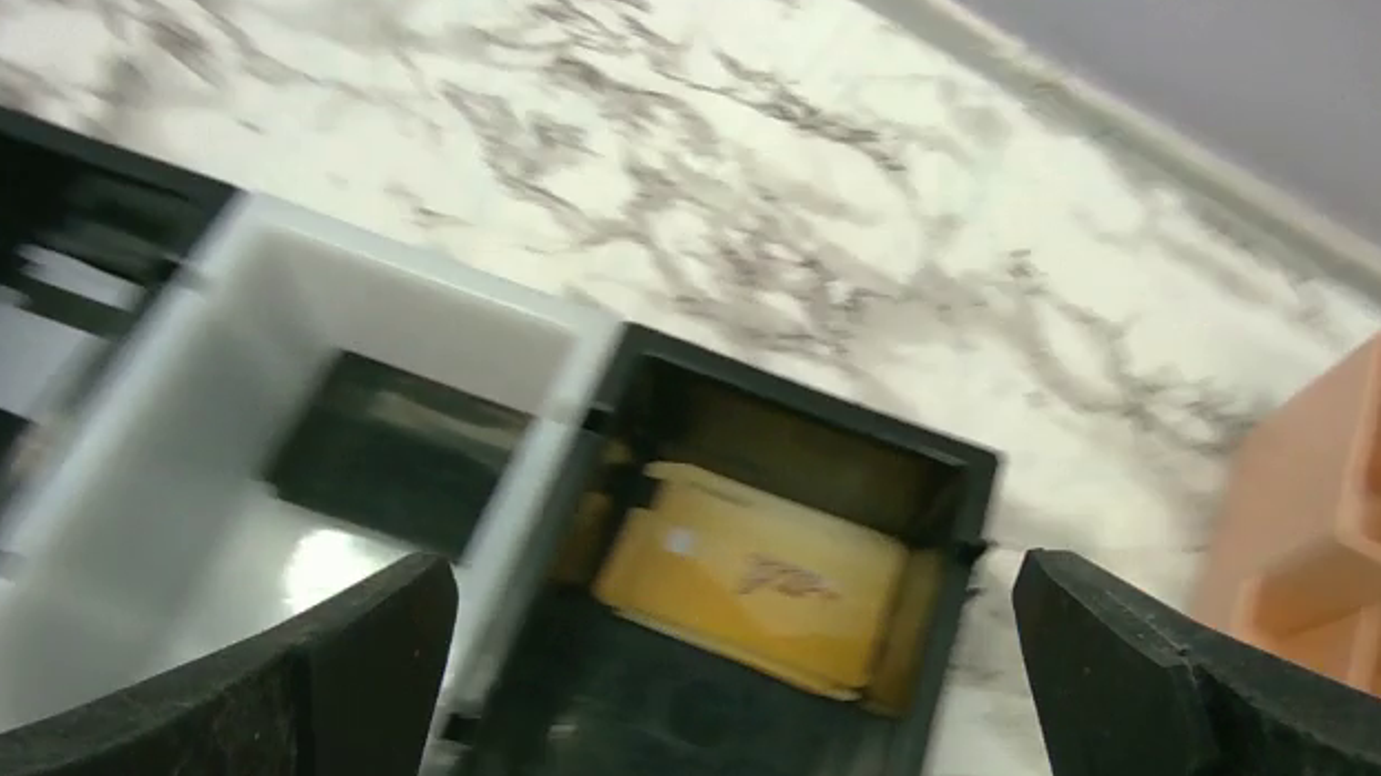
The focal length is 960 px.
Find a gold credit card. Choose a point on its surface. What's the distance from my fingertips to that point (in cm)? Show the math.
Where the fingertips would meet: pixel (736, 571), depth ≈ 14.9 cm
Gold credit card: pixel (743, 573), depth ≈ 32.6 cm
Ahead = object depth − fingertip depth = 32.6 − 14.9 = 17.7 cm
Right of the fingertips ≈ -0.6 cm
Down from the fingertips ≈ 2.3 cm
Straight-line distance = √(ahead² + right² + down²) = √(17.7² + (-0.6)² + 2.3²) = 17.9 cm
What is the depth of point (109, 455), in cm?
25.1
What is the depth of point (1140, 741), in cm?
10.3
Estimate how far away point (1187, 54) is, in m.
0.433
